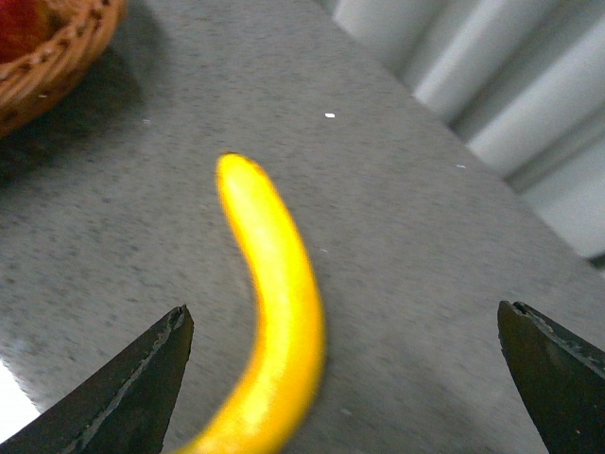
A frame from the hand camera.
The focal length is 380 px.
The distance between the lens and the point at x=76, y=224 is 0.23 m.
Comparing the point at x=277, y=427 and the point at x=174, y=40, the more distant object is the point at x=174, y=40.
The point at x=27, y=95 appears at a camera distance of 0.20 m.
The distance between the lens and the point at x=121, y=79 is 0.29 m.
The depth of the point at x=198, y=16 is 0.34 m.
